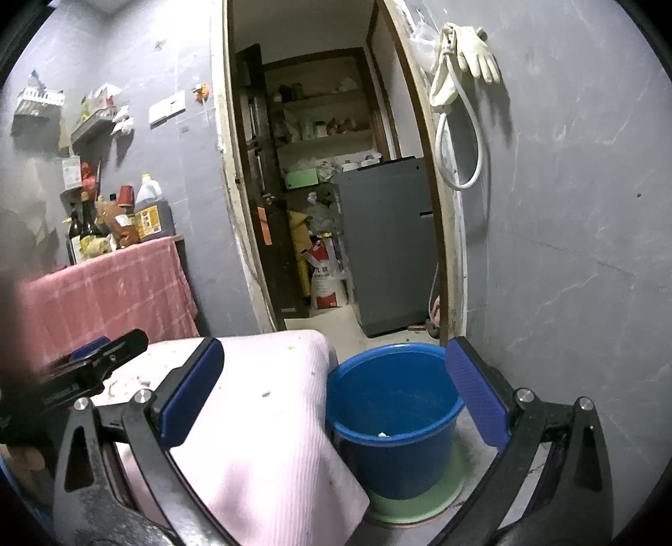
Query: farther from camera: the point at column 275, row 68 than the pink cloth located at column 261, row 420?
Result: yes
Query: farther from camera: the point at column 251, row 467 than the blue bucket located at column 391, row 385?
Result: no
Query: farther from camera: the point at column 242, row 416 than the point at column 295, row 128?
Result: no
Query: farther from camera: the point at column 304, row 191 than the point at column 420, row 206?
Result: yes
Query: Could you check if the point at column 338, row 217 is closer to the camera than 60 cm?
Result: no
